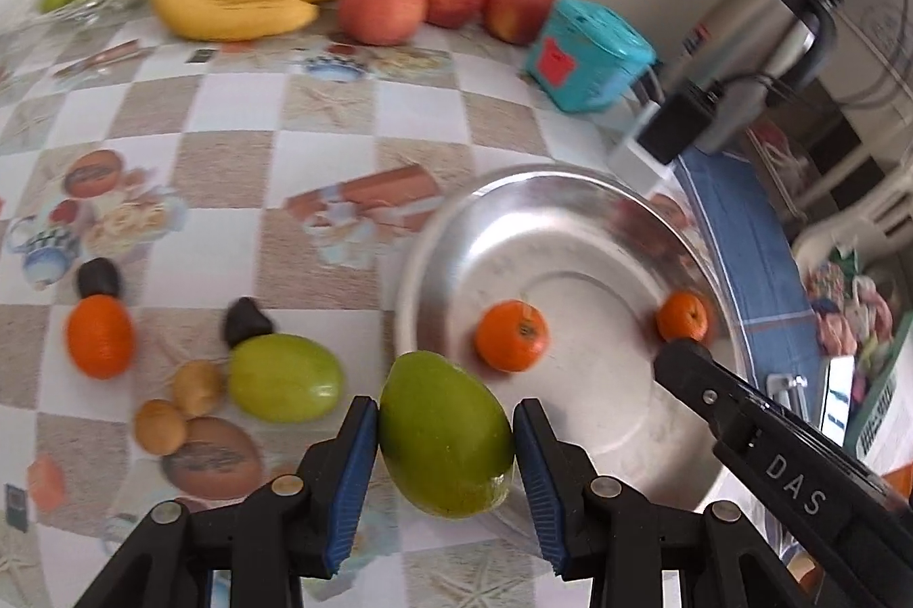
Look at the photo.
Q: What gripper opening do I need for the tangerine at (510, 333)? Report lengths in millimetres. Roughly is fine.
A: 35 millimetres.
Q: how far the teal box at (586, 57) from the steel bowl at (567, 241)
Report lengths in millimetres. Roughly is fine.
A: 158 millimetres.
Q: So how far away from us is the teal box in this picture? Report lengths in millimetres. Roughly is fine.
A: 278 millimetres.
